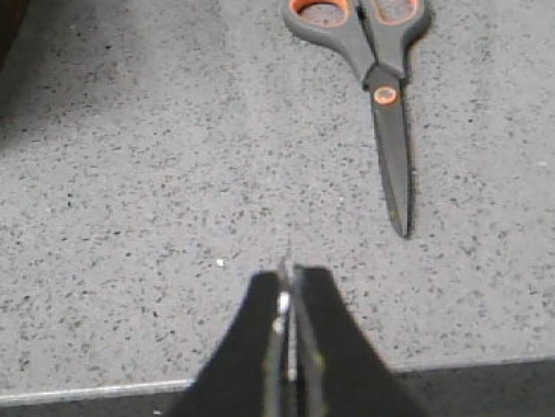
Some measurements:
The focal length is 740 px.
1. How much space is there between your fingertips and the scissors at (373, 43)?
It measures 28.7 centimeters.
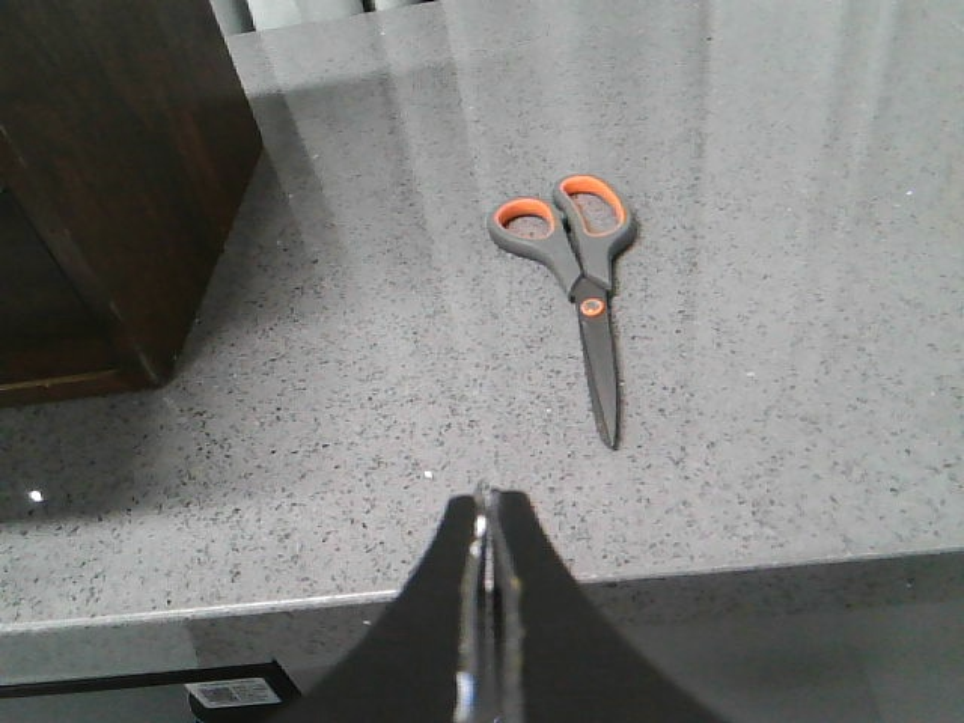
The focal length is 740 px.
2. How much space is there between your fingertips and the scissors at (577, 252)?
It measures 29.0 centimeters.
